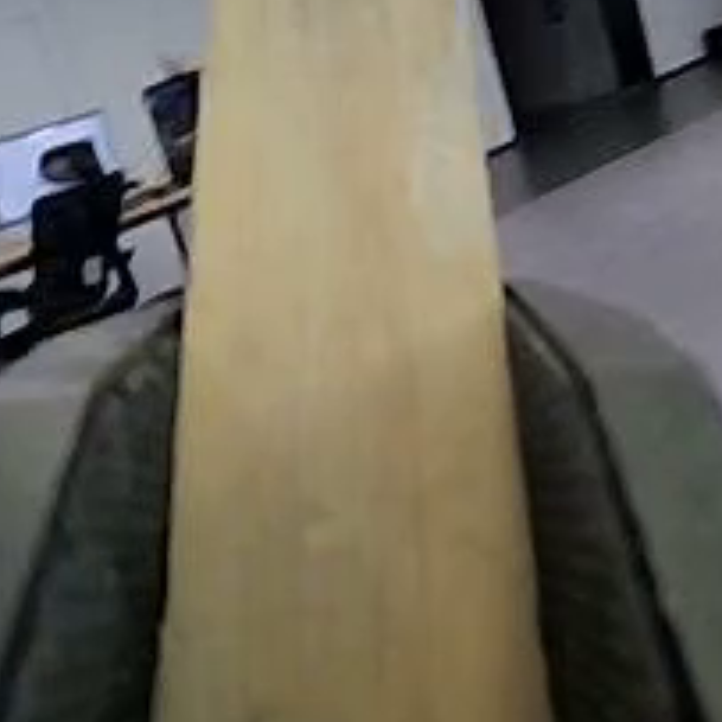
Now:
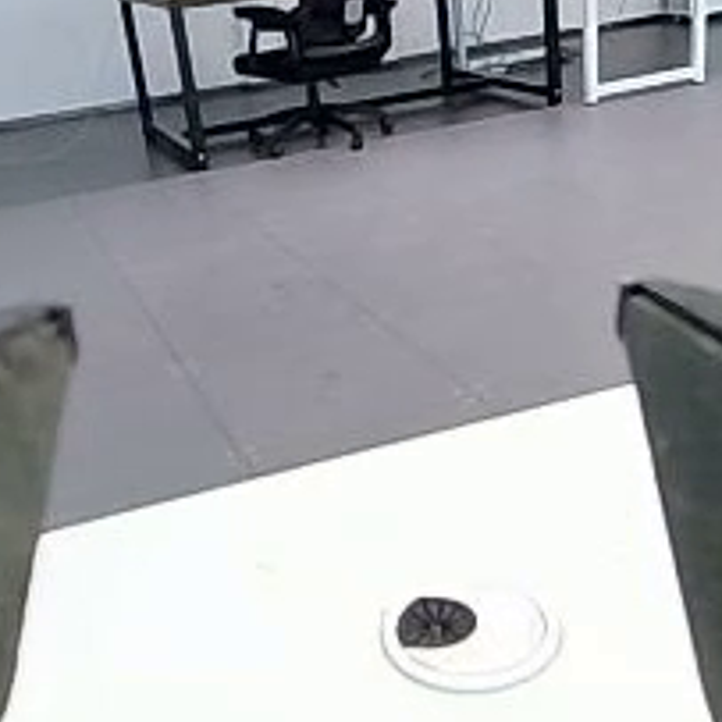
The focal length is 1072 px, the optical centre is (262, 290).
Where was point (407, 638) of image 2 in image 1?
out of view
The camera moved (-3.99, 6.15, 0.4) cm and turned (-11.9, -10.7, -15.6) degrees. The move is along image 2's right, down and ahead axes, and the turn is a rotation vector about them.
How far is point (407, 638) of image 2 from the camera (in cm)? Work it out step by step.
Match in image 1: out of view, so can't triangulate
Estimated depth ≈ 35.1 cm
